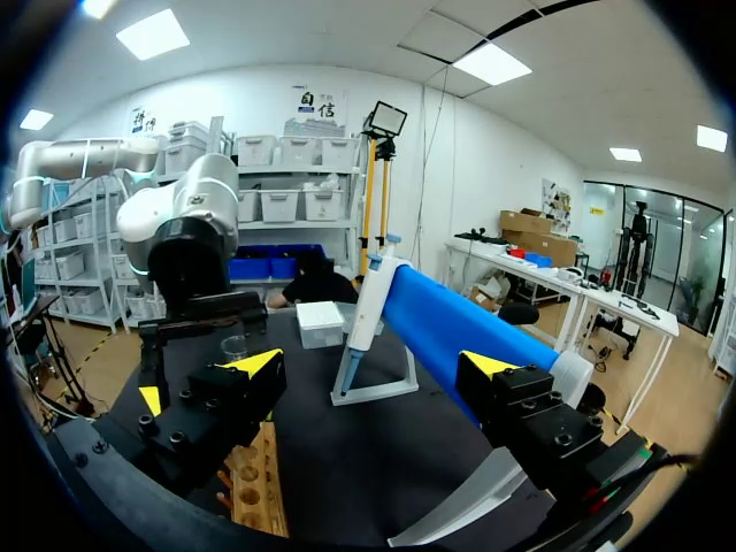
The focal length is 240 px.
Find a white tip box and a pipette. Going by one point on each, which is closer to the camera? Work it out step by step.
White tip box: pixel (320, 323), depth ≈ 54.6 cm
Pipette: pixel (362, 326), depth ≈ 28.2 cm
Comparison: 28.2 < 54.6
Closer to the camera: pipette
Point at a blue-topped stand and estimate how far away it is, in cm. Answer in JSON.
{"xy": [460, 334], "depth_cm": 16.6}
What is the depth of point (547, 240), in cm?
239.8
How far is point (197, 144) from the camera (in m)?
1.377
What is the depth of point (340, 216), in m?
2.216
